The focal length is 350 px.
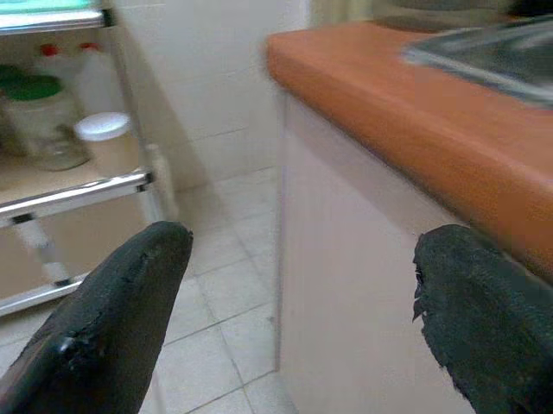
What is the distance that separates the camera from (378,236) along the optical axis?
0.944 feet

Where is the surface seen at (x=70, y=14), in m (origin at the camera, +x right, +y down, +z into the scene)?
(-0.379, -0.349, 0.638)

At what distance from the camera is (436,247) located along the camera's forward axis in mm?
88

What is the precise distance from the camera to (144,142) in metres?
0.85

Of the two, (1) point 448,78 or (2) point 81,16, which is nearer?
(1) point 448,78

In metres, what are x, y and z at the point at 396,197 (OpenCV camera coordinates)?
(0.086, -0.005, 0.249)

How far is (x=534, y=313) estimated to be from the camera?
0.06 metres

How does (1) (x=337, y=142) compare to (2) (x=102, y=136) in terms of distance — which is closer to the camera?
(1) (x=337, y=142)

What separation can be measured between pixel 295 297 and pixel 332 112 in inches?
13.62

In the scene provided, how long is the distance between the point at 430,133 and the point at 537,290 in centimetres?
14.3

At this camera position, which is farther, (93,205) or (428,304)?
(93,205)

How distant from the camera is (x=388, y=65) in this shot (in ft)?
0.86

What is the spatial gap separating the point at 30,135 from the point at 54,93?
0.12 meters

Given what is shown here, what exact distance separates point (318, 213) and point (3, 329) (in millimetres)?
1018

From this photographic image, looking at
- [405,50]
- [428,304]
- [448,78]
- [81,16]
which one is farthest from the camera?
[81,16]

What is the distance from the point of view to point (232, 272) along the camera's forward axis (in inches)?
43.22

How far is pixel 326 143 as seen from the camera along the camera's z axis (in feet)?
1.02

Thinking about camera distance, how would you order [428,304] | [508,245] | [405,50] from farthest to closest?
1. [405,50]
2. [508,245]
3. [428,304]

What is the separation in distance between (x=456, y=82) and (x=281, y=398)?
0.81 metres

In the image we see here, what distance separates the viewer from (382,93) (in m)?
0.22

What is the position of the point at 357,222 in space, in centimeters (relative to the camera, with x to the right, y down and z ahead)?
(7.2, 1.7, 31.0)

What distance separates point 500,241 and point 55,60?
1066 millimetres

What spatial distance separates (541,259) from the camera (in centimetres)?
16.0
